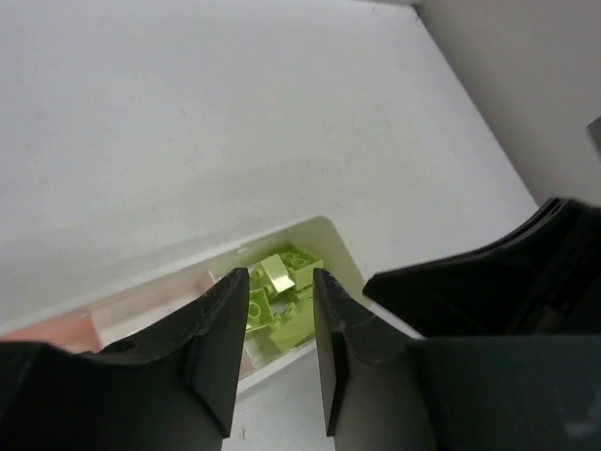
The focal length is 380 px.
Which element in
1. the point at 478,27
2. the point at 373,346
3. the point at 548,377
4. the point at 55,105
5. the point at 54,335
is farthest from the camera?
the point at 478,27

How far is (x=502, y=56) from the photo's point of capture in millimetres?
645

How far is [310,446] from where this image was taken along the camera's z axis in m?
0.31

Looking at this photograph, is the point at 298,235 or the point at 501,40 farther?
the point at 501,40

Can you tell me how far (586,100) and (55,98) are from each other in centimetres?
68.1

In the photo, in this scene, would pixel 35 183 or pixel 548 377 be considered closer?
pixel 548 377

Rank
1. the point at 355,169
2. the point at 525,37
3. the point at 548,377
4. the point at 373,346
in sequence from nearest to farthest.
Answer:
1. the point at 548,377
2. the point at 373,346
3. the point at 355,169
4. the point at 525,37

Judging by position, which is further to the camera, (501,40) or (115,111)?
(501,40)

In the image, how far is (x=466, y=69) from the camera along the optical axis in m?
0.70

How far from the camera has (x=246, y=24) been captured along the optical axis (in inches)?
19.84

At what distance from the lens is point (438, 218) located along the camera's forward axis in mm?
493

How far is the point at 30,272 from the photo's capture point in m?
0.28

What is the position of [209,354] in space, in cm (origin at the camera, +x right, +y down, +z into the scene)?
(-2.0, 2.9, 8.4)

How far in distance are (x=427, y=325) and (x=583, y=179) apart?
0.52 metres

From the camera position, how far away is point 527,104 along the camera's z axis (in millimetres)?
625

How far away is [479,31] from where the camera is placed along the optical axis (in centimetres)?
67.0

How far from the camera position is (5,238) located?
0.933ft

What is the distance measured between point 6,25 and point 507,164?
2.213ft

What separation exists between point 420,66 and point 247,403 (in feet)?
1.91

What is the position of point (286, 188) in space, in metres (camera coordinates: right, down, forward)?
(-0.015, -0.040, 0.413)

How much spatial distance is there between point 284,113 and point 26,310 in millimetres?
326

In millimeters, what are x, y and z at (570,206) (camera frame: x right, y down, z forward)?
(127, -9, 177)

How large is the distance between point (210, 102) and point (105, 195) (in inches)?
6.25
